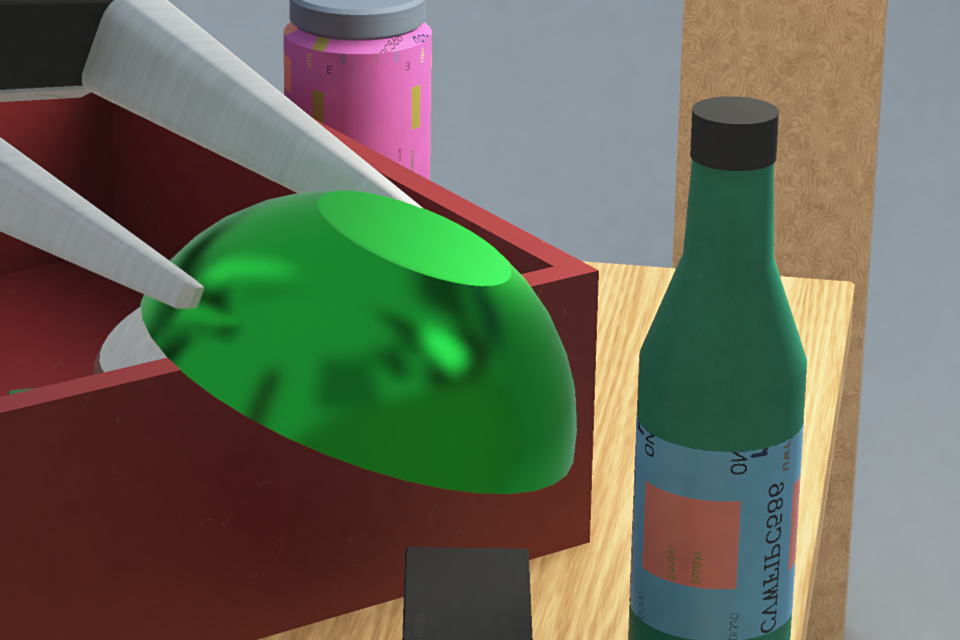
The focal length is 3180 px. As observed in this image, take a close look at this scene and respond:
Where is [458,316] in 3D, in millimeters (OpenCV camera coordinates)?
(-4, -1, 554)

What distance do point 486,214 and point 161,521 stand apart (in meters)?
0.22

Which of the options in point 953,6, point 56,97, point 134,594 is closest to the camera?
point 56,97

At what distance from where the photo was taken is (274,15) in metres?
4.46

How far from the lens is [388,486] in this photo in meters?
1.23

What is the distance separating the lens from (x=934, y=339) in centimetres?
340.8

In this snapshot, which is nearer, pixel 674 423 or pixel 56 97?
pixel 56 97

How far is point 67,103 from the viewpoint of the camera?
1.55 meters

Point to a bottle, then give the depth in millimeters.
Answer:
(720, 405), 1107 millimeters

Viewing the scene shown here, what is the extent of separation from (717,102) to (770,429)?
0.12m

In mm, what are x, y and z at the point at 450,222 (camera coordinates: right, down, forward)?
(-5, -18, 589)

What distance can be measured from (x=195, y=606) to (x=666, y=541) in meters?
0.19

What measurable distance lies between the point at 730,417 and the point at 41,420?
0.24m

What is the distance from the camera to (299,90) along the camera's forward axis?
1486 mm

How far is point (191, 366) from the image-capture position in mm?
551

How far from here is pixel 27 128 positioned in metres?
1.54

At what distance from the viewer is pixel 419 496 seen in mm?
1244

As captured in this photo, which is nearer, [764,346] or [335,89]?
[764,346]
